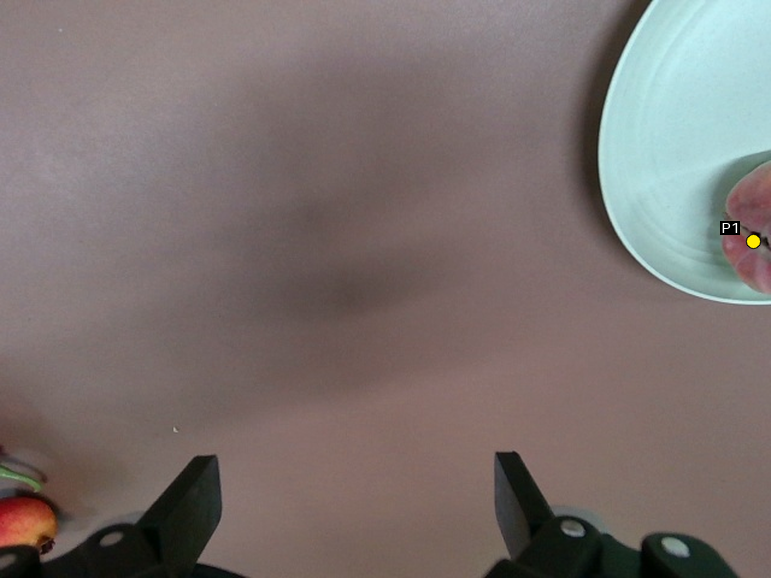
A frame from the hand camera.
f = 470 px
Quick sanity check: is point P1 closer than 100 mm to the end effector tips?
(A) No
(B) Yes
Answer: A
